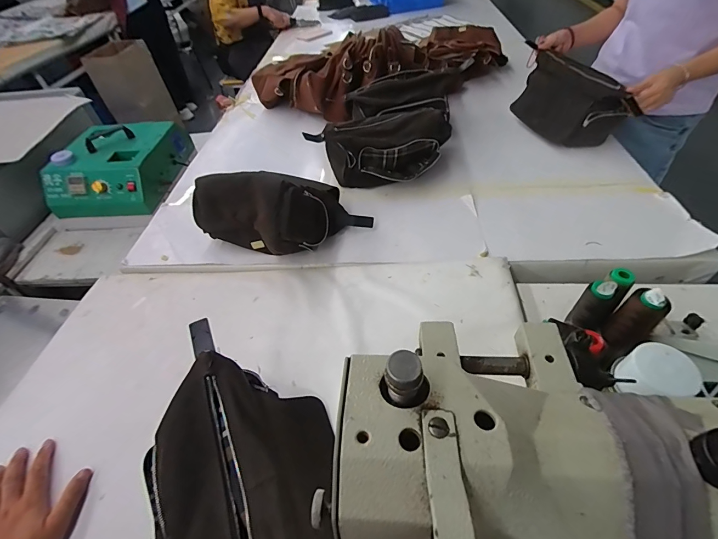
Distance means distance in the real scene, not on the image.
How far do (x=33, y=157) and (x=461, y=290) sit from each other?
1.304m

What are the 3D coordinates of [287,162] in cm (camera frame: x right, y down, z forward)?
(-23.0, -34.3, 113.9)

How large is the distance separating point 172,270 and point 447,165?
0.723 m

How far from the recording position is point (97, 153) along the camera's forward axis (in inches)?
43.02

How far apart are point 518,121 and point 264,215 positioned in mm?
849

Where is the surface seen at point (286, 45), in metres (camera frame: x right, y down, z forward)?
(-0.385, -1.192, 1.893)

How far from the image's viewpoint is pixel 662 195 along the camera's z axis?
32.00 inches

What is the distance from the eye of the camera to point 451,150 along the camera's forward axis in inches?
39.03

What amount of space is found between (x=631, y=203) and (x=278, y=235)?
0.785 metres

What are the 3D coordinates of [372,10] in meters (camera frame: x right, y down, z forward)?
(0.079, -1.495, 2.056)

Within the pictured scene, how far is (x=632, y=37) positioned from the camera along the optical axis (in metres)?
0.924

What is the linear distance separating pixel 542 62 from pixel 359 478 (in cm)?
125.6

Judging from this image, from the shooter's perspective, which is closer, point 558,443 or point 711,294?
point 558,443

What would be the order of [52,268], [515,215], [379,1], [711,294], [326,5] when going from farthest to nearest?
1. [326,5]
2. [379,1]
3. [52,268]
4. [515,215]
5. [711,294]

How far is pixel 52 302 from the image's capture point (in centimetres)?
76.0

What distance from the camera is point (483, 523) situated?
4.80 inches

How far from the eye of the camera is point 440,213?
0.831m

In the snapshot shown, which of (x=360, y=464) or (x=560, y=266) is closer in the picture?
(x=360, y=464)

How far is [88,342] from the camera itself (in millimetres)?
658

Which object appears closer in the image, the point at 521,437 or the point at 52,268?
the point at 521,437

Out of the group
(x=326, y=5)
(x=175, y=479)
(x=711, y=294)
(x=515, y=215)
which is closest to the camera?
(x=175, y=479)

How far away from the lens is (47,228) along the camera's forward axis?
1099 millimetres

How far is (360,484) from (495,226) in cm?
73.6
